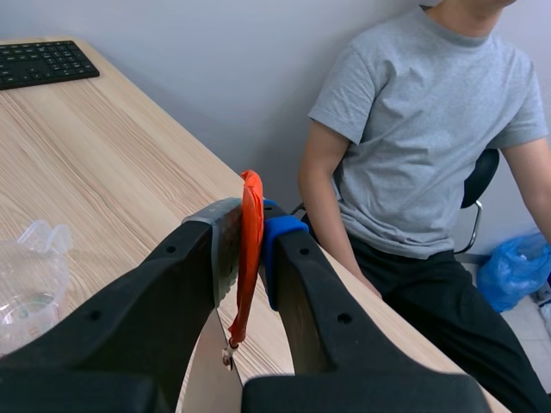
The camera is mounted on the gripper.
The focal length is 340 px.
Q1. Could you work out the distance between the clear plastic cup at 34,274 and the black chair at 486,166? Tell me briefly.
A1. Around 98.7 centimeters, point to point.

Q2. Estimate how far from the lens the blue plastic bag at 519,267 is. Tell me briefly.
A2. Its depth is about 155.5 centimeters.

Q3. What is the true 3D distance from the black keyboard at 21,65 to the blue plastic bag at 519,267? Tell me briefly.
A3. 192.8 centimeters or so.

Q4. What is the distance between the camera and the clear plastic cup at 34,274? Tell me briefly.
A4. About 39.5 centimeters.

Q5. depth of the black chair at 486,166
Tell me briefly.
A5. Around 88.4 centimeters.

